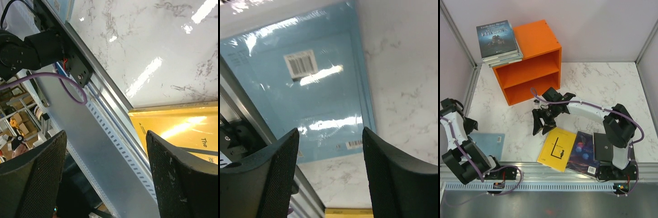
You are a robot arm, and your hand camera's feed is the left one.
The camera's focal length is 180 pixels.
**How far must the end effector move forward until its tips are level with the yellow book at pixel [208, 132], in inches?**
0.9

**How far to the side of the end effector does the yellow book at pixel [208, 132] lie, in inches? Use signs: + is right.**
4.4

